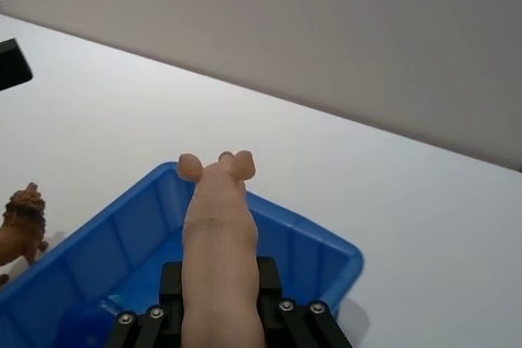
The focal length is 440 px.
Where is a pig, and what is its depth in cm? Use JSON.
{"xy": [216, 231], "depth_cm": 15.9}
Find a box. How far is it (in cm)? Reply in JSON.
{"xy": [319, 233], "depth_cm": 28.9}
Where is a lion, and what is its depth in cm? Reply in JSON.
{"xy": [2, 246], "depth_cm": 35.2}
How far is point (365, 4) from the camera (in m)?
0.429
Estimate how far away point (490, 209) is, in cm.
37.9
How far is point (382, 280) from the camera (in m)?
0.339
